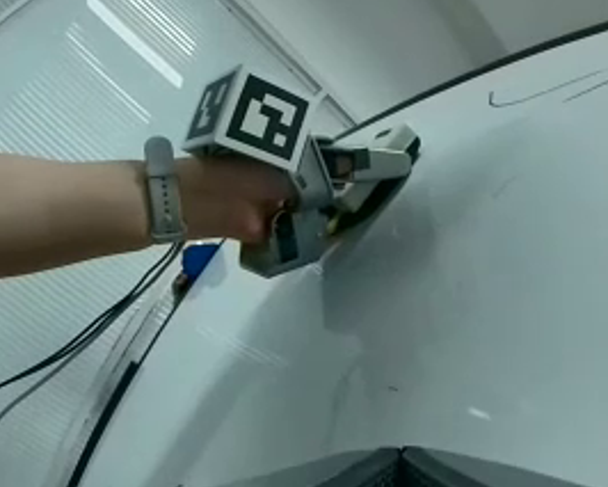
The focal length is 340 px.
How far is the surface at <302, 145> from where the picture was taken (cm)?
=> 28.0 centimeters
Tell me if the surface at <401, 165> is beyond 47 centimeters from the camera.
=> no
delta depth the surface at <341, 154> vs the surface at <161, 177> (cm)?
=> 4.7 centimeters
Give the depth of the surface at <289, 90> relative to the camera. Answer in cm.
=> 27.5 centimeters
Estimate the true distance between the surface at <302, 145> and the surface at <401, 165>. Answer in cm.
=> 10.7 centimeters
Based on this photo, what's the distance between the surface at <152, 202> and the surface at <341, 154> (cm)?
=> 15.9 centimeters
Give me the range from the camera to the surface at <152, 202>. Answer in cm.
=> 26.0 centimeters
